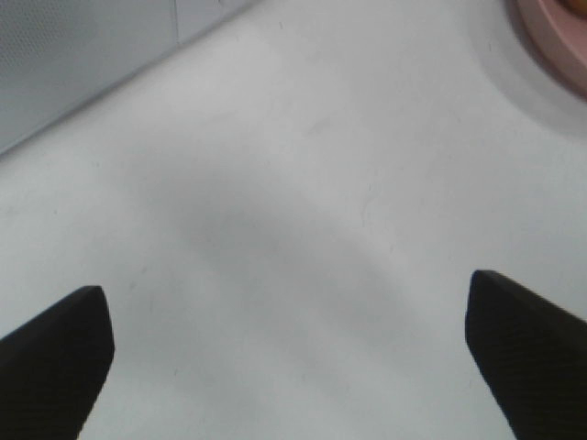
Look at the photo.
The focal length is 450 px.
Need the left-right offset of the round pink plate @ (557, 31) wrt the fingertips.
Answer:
right 0.186 meters
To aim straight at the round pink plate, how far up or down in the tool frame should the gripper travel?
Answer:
up 0.069 meters
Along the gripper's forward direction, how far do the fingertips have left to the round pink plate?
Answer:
0.231 meters
